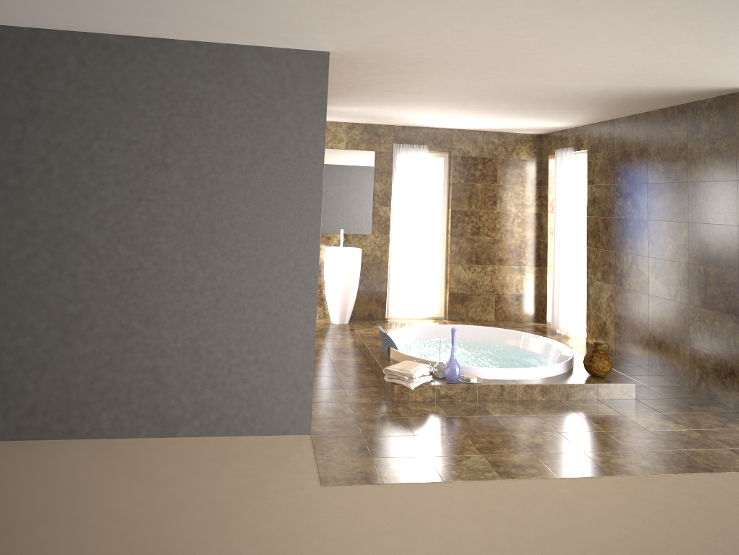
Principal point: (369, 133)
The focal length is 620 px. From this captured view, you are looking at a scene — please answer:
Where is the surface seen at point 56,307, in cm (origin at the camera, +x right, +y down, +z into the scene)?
(-191, 106, 381)

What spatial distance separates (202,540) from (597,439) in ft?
8.65

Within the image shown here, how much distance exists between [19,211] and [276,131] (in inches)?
64.5

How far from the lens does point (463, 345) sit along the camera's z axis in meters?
6.32

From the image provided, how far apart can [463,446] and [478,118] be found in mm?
4051

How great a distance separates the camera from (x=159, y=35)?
3998 mm

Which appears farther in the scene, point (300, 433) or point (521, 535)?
point (300, 433)

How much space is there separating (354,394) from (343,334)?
2157 millimetres

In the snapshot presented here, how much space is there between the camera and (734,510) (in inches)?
126

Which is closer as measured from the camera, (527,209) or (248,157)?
(248,157)

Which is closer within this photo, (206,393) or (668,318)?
(206,393)

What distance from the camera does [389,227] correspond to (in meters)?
8.07

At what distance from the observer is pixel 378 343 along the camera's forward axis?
607cm

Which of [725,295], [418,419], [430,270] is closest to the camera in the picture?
[418,419]

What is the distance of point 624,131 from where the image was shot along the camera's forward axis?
21.6 feet

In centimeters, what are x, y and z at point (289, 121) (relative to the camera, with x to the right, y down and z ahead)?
(-53, -8, 416)

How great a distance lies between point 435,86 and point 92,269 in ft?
9.83

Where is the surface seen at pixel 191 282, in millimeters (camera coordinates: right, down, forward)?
(-1129, 940, 3959)

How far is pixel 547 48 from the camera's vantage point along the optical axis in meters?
3.93

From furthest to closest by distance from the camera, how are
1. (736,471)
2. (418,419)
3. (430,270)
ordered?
(430,270), (418,419), (736,471)

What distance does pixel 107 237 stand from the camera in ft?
12.8

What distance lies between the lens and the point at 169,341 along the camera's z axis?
3904mm

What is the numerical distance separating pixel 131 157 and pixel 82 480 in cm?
180
